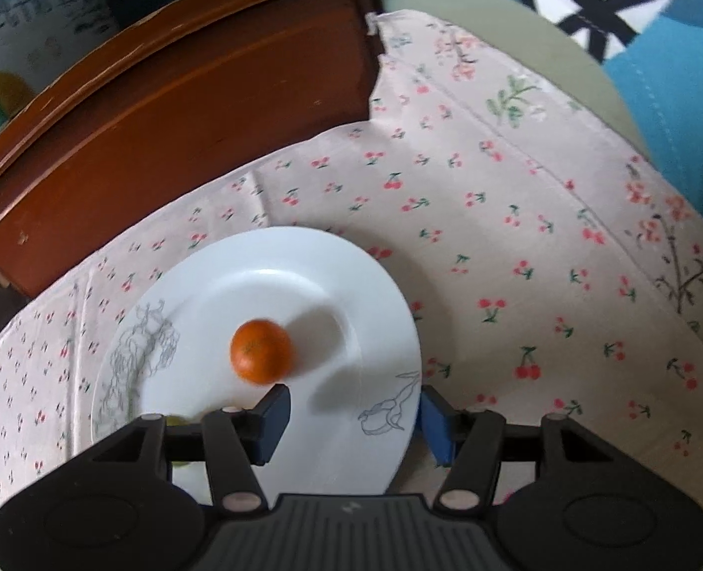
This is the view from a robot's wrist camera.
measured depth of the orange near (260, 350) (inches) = 6.8
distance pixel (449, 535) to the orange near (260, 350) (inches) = 5.6
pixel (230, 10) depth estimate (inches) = 7.8
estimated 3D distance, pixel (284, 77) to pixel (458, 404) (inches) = 10.7
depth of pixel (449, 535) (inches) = 1.8
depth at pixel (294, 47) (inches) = 9.8
